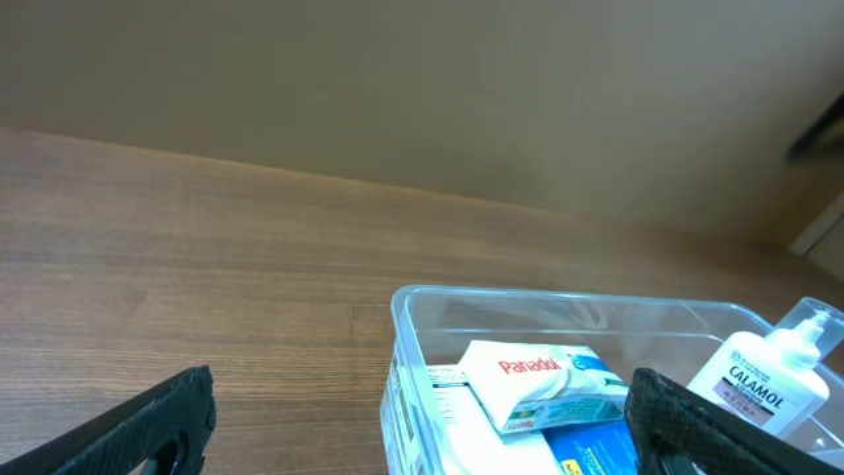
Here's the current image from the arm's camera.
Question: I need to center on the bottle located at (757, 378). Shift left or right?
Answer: right

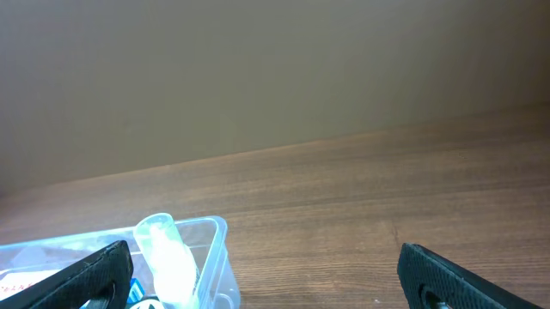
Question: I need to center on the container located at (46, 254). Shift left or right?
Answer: left

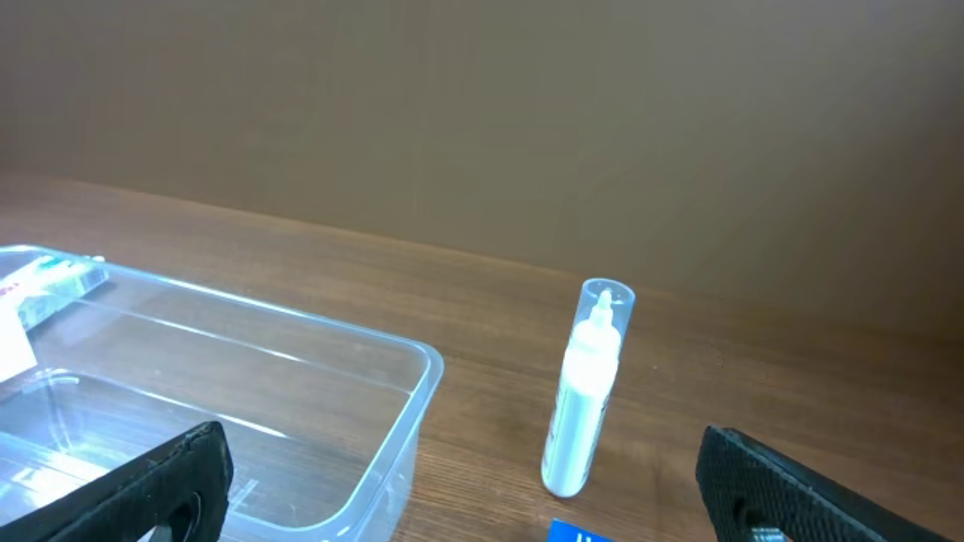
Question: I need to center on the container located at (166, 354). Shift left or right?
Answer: left

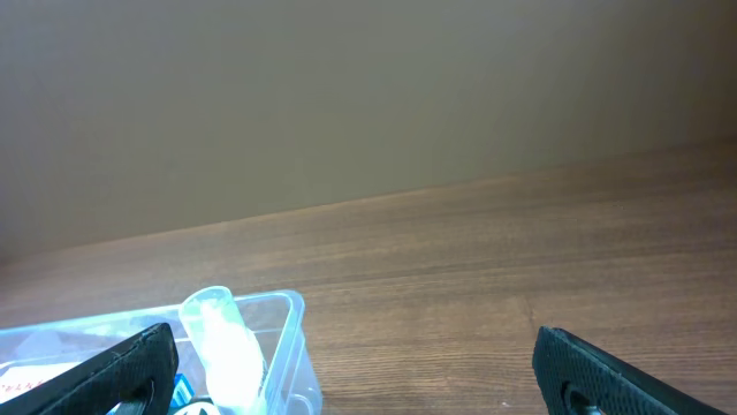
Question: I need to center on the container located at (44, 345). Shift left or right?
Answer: left

